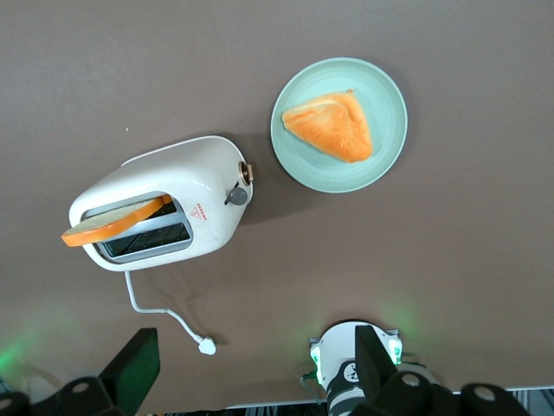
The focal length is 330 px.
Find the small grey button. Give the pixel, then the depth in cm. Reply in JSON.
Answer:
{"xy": [236, 198], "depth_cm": 42.8}

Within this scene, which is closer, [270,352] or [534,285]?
[534,285]

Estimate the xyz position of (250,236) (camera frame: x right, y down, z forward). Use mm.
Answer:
(-56, 51, 619)

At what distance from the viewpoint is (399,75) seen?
475 millimetres

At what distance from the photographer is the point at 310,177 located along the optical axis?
1.773ft

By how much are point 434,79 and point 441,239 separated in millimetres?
269

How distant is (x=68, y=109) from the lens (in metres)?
0.549

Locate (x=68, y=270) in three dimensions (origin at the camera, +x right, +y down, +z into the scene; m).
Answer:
(-0.451, 0.132, 0.704)

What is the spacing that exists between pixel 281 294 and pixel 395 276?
0.729ft

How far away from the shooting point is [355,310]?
0.670 m

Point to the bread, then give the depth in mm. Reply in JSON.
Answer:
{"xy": [113, 224], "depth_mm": 371}

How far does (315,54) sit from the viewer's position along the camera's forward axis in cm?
47.5

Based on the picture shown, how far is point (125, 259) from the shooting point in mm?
473

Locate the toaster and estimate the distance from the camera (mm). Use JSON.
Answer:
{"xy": [201, 178], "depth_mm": 409}

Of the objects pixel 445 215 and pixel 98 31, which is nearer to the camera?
pixel 98 31

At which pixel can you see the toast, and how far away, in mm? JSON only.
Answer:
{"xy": [331, 127], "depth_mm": 468}

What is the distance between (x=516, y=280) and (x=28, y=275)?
99.0 centimetres

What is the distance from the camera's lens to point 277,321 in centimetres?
70.5

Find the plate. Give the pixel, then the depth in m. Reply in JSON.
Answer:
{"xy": [299, 155], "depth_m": 0.536}

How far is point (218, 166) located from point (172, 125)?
0.517 ft

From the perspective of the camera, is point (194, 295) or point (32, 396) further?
point (32, 396)

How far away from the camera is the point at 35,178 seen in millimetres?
615

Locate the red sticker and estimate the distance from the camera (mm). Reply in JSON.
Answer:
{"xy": [199, 211], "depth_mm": 419}
